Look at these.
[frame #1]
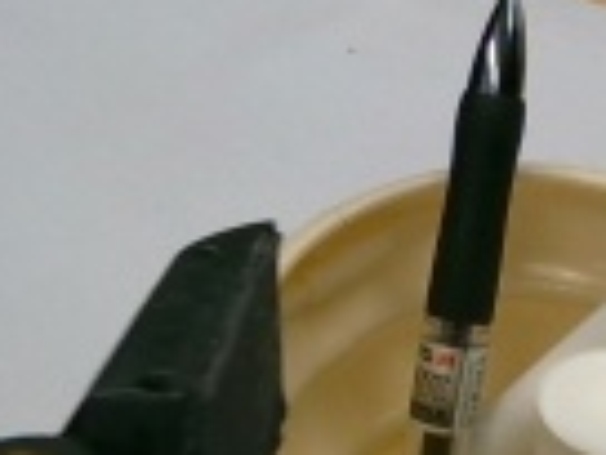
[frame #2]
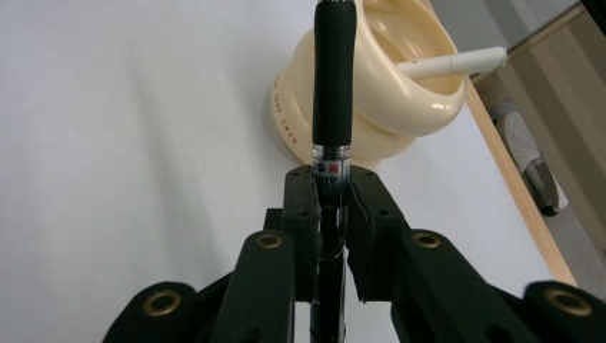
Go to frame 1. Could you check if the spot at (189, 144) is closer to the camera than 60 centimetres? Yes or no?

yes

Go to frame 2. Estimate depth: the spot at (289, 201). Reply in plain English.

Close to 8.2 centimetres.

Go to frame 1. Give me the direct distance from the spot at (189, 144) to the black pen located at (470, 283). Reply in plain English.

I get 24.1 centimetres.

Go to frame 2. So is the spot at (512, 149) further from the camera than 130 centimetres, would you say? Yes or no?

yes

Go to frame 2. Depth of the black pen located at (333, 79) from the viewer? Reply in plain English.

Around 8.5 centimetres.

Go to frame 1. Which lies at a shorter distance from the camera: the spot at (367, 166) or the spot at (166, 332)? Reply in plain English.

The spot at (166, 332), it seems.

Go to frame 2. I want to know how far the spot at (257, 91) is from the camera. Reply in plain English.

The spot at (257, 91) sits about 23.3 centimetres away.

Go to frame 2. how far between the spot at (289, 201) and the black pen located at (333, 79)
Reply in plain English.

Just about 3.6 centimetres.

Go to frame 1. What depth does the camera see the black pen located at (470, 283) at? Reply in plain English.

It's 14.2 centimetres away.

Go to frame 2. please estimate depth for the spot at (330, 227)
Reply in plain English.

Maybe 9.3 centimetres.

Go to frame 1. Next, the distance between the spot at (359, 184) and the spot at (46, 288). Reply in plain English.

About 10.7 centimetres apart.

